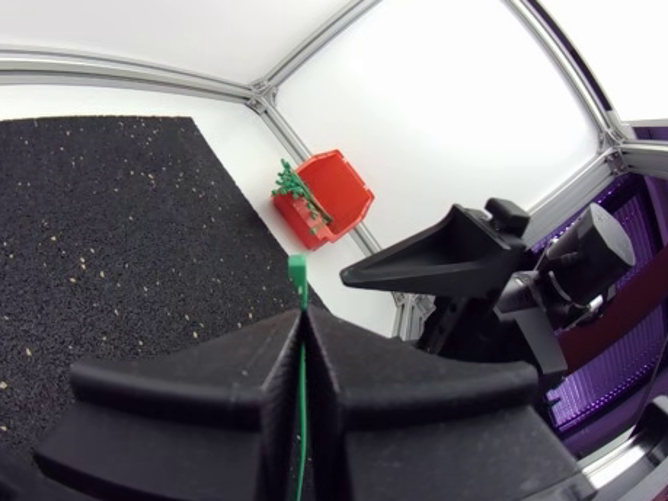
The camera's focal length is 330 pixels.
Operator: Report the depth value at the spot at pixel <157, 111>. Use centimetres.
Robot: 45.7 cm.
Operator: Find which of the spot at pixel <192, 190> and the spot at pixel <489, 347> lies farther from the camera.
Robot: The spot at pixel <192, 190>.
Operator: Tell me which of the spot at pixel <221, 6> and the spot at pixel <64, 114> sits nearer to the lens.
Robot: The spot at pixel <64, 114>.
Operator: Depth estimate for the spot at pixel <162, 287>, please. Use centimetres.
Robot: 29.9 cm.
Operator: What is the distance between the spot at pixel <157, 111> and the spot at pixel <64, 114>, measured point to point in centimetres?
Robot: 19.2 cm.
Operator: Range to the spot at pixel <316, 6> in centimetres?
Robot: 62.2 cm.
